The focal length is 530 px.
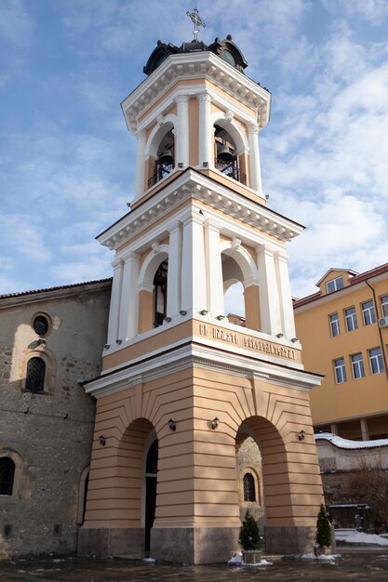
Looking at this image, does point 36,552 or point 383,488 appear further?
point 383,488

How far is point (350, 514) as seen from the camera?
64.1 feet

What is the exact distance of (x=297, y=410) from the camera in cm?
1627

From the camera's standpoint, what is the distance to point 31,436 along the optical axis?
51.1 feet

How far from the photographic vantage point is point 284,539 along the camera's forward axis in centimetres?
1454

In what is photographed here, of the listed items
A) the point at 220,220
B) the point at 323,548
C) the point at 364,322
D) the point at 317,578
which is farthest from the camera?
the point at 364,322

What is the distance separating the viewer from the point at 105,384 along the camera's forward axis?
1659cm

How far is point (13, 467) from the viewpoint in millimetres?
15117

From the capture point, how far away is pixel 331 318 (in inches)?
1227

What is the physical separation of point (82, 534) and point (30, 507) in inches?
66.4

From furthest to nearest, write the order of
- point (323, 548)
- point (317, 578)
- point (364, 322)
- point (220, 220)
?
point (364, 322)
point (220, 220)
point (323, 548)
point (317, 578)

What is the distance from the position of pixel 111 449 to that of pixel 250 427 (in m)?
4.23

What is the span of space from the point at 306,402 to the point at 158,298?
6.73m

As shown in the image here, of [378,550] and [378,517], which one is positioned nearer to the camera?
[378,550]

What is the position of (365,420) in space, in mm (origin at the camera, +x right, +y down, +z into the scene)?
(9094, 6895, 28297)

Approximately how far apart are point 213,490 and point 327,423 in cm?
1854

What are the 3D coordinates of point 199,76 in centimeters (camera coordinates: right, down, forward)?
(20, -782, 1942)

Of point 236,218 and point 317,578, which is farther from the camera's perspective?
point 236,218

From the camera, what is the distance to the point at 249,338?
631 inches

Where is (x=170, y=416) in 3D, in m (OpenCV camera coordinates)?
(-0.62, 3.33, 14.09)

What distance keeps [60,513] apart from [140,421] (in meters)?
3.51

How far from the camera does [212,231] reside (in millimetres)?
16656

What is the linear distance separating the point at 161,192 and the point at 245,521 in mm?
9968
